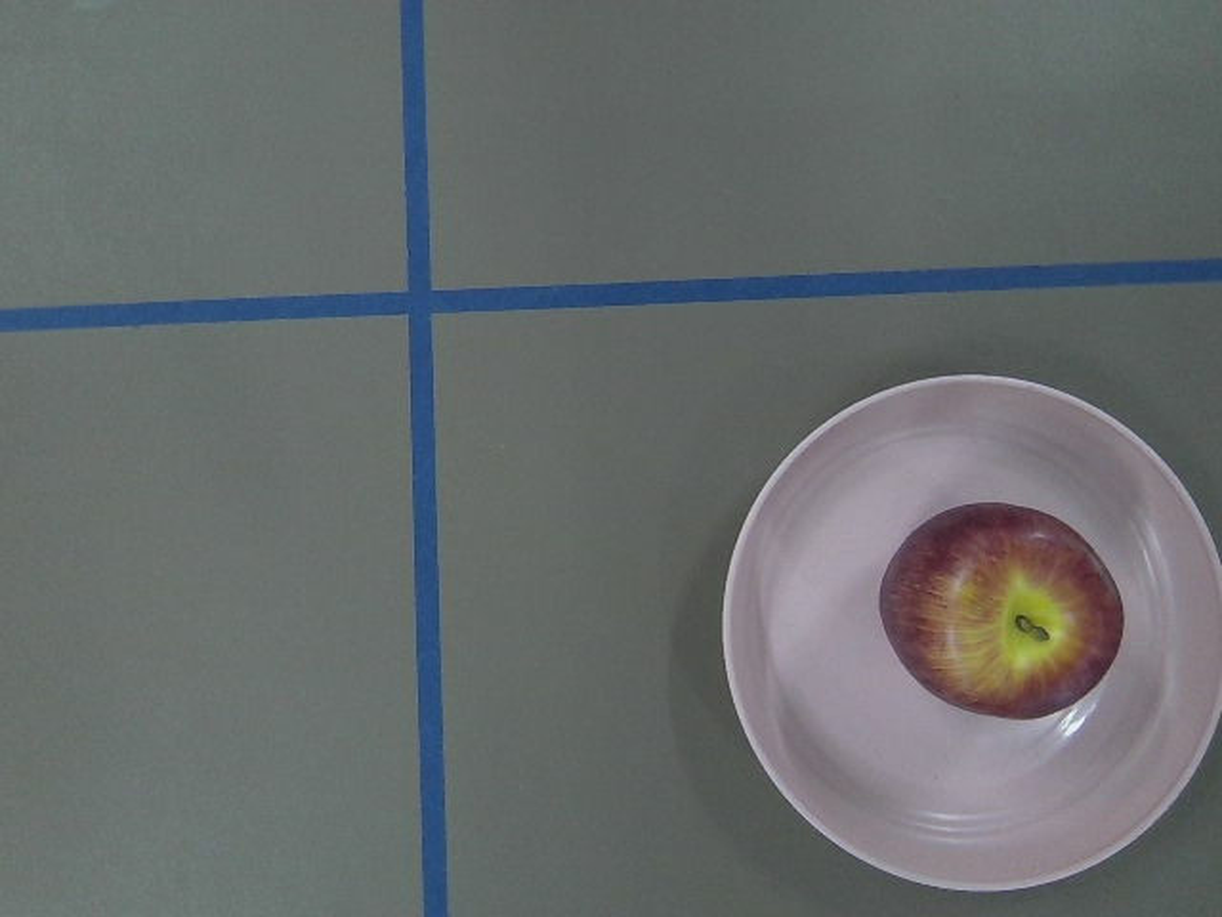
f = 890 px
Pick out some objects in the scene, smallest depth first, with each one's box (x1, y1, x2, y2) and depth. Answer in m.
red apple: [880, 502, 1123, 718], 0.305 m
pink plate: [724, 376, 1222, 890], 0.365 m

